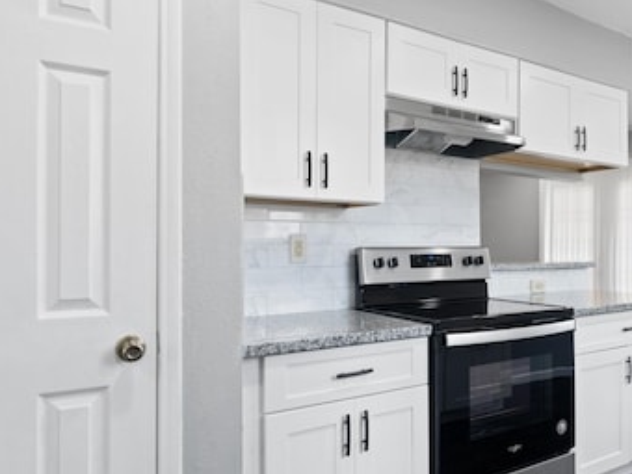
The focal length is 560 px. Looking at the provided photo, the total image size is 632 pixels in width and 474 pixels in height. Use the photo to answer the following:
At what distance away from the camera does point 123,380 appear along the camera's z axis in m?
1.63

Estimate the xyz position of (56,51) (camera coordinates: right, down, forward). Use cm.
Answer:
(-63, -47, 158)

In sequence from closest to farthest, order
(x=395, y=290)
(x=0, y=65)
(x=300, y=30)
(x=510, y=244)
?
(x=0, y=65)
(x=300, y=30)
(x=395, y=290)
(x=510, y=244)

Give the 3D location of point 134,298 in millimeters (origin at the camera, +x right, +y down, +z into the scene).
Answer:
(-469, 166, 1645)

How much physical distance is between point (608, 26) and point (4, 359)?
3.28 metres

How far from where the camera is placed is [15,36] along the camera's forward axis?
1.54m

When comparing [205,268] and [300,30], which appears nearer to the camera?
[205,268]

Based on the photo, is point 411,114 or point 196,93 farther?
point 411,114

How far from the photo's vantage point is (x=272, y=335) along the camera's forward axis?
75.9 inches

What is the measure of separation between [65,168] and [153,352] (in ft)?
1.74

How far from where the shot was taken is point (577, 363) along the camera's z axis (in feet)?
7.98

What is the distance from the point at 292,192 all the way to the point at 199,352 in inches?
28.9

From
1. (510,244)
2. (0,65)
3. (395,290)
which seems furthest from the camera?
(510,244)

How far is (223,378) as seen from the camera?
1740 millimetres

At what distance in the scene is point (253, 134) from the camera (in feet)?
6.96

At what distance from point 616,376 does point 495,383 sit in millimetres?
884

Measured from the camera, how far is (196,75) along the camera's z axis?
1.72 meters

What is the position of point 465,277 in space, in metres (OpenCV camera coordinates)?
(0.77, 0.21, 2.79)

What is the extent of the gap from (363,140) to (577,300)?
1.44 meters

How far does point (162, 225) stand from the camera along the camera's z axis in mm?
1670

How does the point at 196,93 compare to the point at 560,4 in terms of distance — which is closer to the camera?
the point at 196,93

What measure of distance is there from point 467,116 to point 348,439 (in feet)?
4.93

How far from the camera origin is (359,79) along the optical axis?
232 cm
